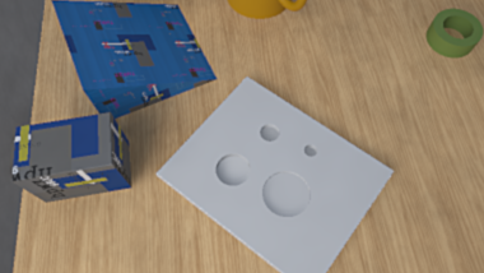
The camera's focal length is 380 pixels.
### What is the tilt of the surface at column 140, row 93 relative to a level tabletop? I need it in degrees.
90 degrees

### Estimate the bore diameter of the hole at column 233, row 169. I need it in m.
0.032 m

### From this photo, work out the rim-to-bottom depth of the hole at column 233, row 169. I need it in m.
0.007 m

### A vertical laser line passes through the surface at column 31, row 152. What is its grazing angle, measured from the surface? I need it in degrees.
90 degrees

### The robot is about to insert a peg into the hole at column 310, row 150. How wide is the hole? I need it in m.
0.013 m

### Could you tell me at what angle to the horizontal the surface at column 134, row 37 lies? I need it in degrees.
25 degrees

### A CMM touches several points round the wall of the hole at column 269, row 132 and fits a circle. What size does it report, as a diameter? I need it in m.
0.019 m

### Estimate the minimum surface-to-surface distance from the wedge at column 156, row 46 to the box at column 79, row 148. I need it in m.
0.025 m

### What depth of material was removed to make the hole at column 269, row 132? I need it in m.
0.006 m

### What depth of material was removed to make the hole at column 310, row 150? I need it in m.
0.006 m

